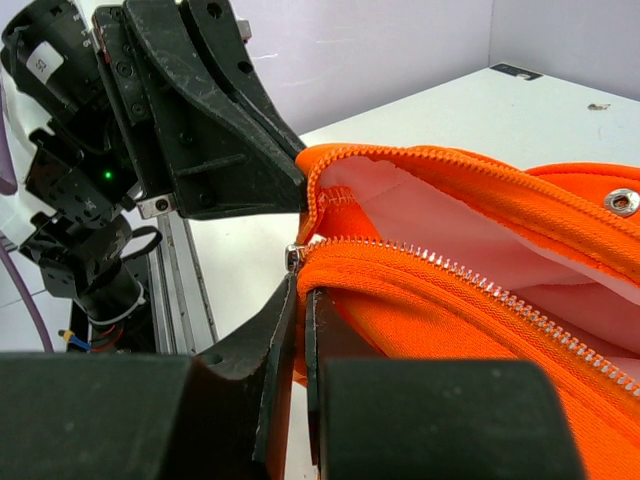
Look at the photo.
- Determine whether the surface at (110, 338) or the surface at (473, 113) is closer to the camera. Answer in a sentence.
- For the surface at (110, 338) versus the surface at (473, 113), closer to the camera is the surface at (110, 338).
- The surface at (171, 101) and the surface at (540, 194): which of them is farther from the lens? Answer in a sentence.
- Of the surface at (171, 101) and the surface at (540, 194), the one with the larger depth is the surface at (171, 101).
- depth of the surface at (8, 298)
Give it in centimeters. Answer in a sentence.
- In this image, the depth of the surface at (8, 298) is roughly 52.9 cm.
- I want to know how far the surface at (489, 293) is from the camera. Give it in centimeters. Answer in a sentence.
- The distance from the camera to the surface at (489, 293) is 11.4 cm.
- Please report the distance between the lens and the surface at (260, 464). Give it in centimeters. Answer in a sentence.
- The distance from the camera to the surface at (260, 464) is 7.5 cm.
